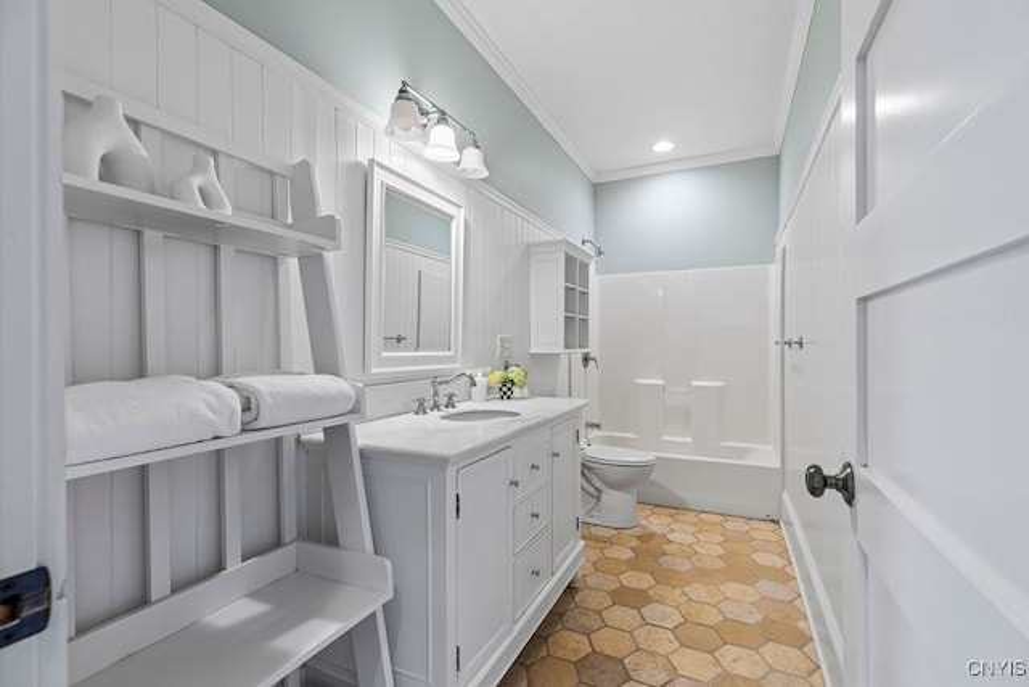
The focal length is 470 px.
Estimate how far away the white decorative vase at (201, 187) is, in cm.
103.1
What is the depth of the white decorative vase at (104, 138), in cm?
87.5
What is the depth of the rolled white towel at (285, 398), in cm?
101.8
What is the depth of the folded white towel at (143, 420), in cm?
77.3
